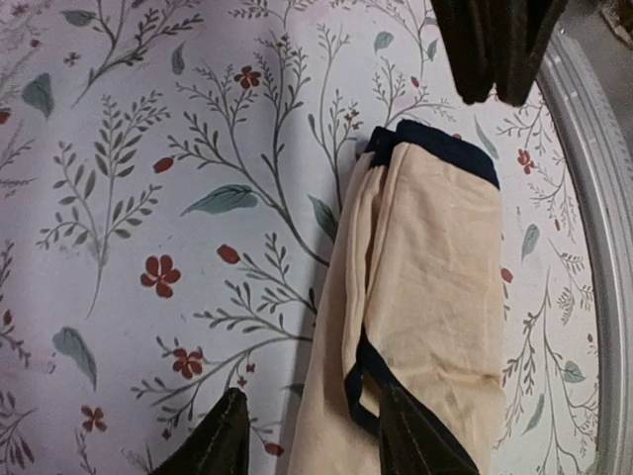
How far from the camera would you say the spot at pixel (x=540, y=384) is (millimeters)? 157
What's the camera depth reading for the spot at pixel (x=601, y=153) (millimeters)? 239
The spot at pixel (x=184, y=15) to the spot at pixel (x=396, y=65), how far (millimeters)? 130
Quick one: depth of the spot at pixel (x=396, y=65) (millimeters)? 185
Give me the range from the camera to the spot at pixel (x=249, y=300). [millimeters] 131
What's the length of the vector from the spot at pixel (x=162, y=126) to the spot at pixel (x=540, y=384) (millimeters)? 250
Report the depth value at the spot at pixel (x=162, y=126). [millimeters] 139
